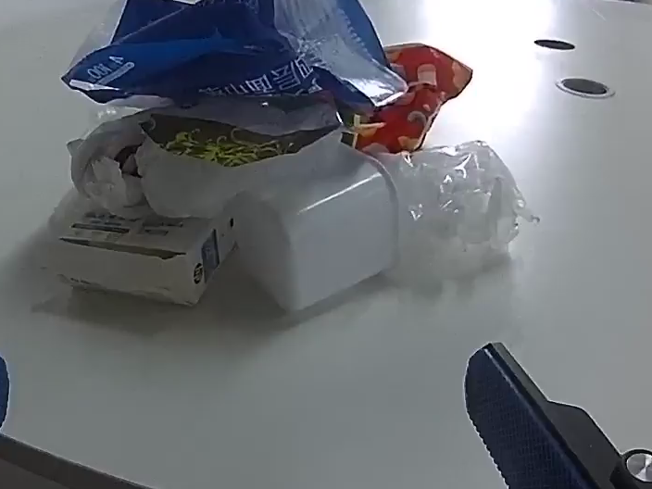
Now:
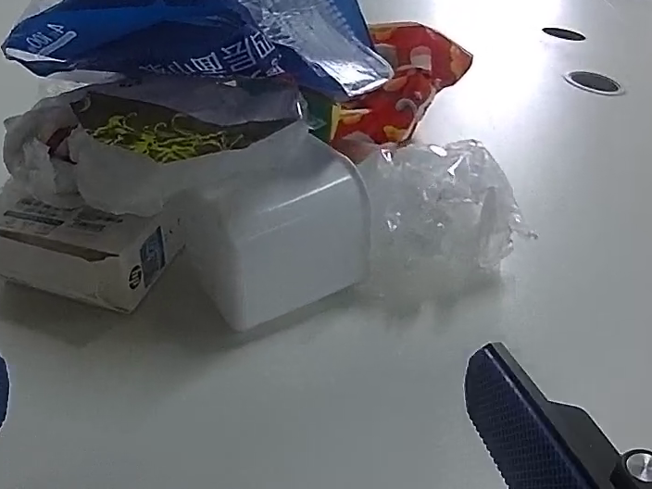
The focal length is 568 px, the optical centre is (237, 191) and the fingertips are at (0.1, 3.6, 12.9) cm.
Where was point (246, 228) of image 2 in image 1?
[297, 222]
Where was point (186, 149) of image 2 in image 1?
[249, 155]
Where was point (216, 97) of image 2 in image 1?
[261, 114]
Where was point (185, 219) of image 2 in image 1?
[239, 219]
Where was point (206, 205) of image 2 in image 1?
[261, 204]
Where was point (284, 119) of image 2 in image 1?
[327, 128]
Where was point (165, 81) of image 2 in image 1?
[219, 102]
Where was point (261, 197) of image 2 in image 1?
[306, 196]
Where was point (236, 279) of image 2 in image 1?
[290, 267]
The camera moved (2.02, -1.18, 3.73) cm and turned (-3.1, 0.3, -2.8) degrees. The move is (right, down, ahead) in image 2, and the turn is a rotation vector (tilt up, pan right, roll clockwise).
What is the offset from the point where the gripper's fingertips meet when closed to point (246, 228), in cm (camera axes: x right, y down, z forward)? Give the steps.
Same point in image 1: (297, 222)
Lens distortion: small
Corrected for the turn = (297, 222) rotated by (3.1, -0.3, 2.8) degrees = (293, 194)
Disparity in x = 293 - 246 = 47 px
Pixels from centre = 293 - 237 = 56 px
Depth = (focal length * move right - pixels from centre * move ahead) / disparity = (568 * 2.02 - 56 * 3.73) / 47 = (1147.36 - 208.88) / 47 = 938.48 / 47 = 20.0 cm
Right of the camera = (x - centre x) * depth / focal length = (246 - 237) * 20.0 / 568 = 0.3 cm
Down from the camera = (y - centre y) * depth / focal length = (228 - 191) * 20.0 / 568 = 1.3 cm
Offset = (right, down, depth) - fingertips = (0.3, 1.3, 20.0) - (0.1, 3.6, 12.9) = (0.2, -2.3, 7.1) cm
Between the fingers? no
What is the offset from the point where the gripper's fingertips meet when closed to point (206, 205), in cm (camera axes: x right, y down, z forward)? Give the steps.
Same point in image 1: (261, 204)
Lens distortion: small
Corrected for the turn = (261, 204) rotated by (3.1, -0.3, 2.8) degrees = (258, 174)
Disparity in x = 258 - 206 = 52 px
Pixels from centre = 258 - 237 = 21 px
Depth = (focal length * move right - pixels from centre * move ahead) / disparity = (568 * 2.02 - 21 * 3.73) / 52 = (1147.36 - 78.33) / 52 = 1069.03 / 52 = 20.6 cm
Right of the camera = (x - centre x) * depth / focal length = (206 - 237) * 20.6 / 568 = -1.1 cm
Down from the camera = (y - centre y) * depth / focal length = (205 - 191) * 20.6 / 568 = 0.5 cm
Offset = (right, down, depth) - fingertips = (-1.1, 0.5, 20.6) - (0.1, 3.6, 12.9) = (-1.2, -3.1, 7.7) cm
Between the fingers? no
